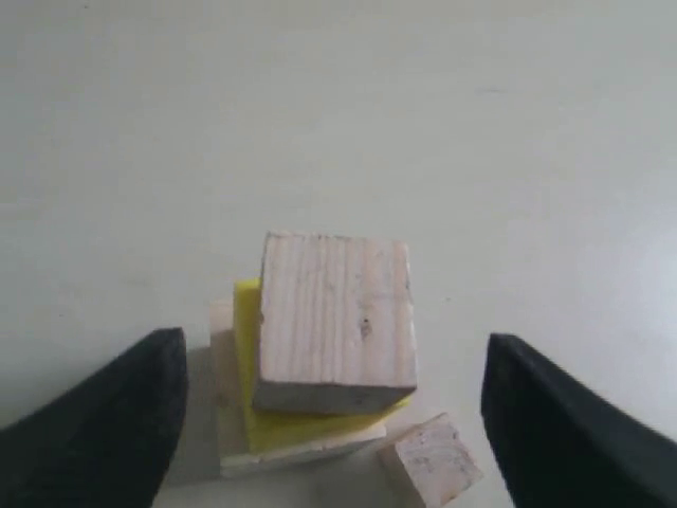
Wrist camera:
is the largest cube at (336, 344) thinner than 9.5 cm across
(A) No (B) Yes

B

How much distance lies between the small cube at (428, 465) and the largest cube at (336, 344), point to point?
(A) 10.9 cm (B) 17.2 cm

B

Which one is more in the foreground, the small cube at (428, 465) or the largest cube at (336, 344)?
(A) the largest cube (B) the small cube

A

